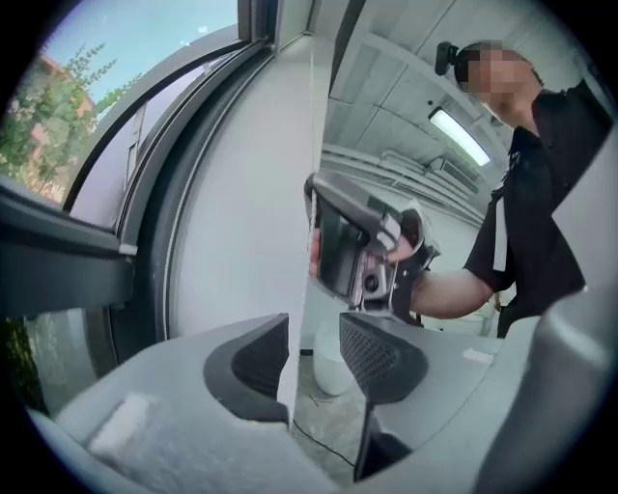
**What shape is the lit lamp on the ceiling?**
It is a long, narrow rectangle.

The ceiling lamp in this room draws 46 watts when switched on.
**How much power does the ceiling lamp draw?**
46 watts

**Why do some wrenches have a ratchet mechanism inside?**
A ratchet lets you keep turning a fastener one way without lifting the wrench off after each swing.

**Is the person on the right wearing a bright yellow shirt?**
No, it's a dark shirt.

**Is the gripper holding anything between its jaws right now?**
No, the jaws are empty.

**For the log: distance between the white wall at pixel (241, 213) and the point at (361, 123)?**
Straight line: 195.2 centimetres.

